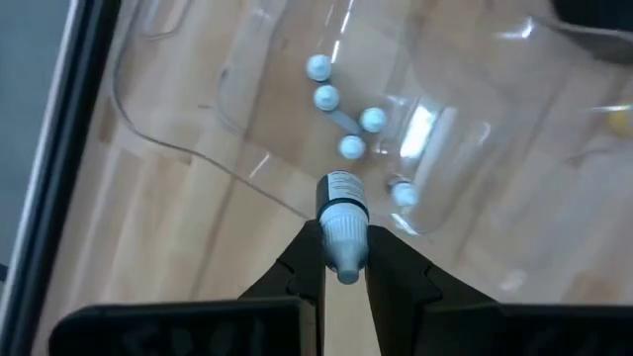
- how wide the held bottle is? Tell me briefly.
- 0.6 inches, roughly.
- Tell me how far into the scene the held bottle sits, measured from the camera. Tell me briefly.
- Looks like 3.9 inches.
